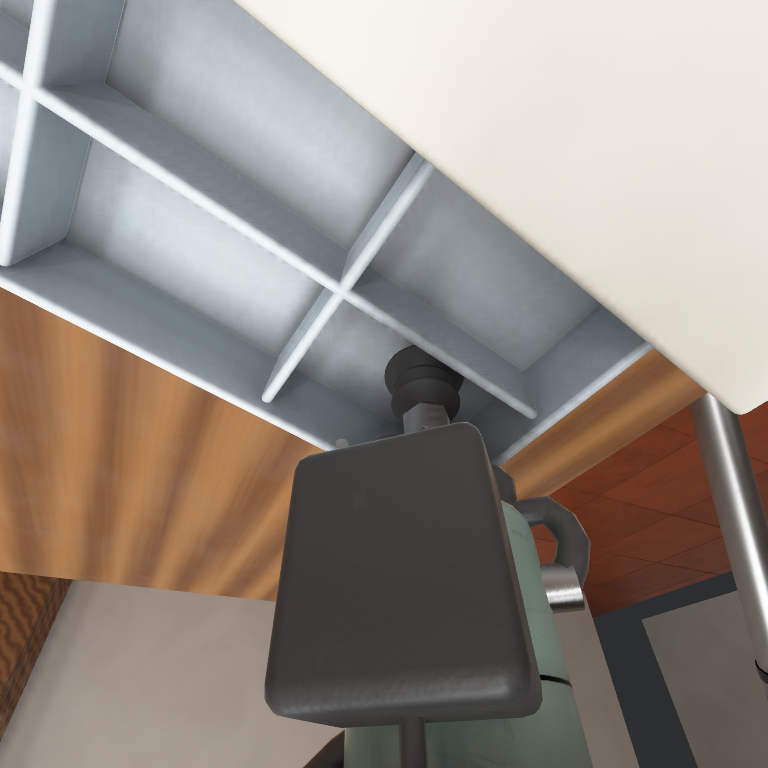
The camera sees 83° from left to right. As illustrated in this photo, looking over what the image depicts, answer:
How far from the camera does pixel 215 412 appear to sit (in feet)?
0.80

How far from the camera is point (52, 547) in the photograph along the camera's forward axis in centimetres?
37.8

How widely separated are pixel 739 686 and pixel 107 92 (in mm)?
4347

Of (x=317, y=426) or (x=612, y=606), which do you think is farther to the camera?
(x=612, y=606)

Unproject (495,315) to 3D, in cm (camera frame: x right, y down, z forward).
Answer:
(3.2, -1.9, 12.2)

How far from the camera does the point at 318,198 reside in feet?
0.34

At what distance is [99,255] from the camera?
116 mm

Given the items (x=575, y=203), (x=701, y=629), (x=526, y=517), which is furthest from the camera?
(x=701, y=629)

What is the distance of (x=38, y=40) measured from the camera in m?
0.07

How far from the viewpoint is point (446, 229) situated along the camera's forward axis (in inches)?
4.26

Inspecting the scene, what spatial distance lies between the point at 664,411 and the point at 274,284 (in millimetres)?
240

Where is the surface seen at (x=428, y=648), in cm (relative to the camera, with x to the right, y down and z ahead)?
(0.5, 2.9, 4.8)

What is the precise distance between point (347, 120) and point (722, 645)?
4.33 meters

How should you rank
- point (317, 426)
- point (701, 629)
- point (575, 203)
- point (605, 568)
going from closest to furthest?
1. point (575, 203)
2. point (317, 426)
3. point (605, 568)
4. point (701, 629)

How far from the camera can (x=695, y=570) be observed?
109.05 inches

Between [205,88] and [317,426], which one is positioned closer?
[205,88]

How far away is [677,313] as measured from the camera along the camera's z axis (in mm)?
79

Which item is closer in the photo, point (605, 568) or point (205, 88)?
point (205, 88)

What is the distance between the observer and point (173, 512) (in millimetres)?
334

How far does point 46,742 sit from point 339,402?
7.270 ft

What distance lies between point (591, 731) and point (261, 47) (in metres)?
3.32

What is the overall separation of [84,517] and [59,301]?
0.31 meters

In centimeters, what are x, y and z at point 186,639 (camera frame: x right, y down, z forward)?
(-86.4, 111.8, 188.0)
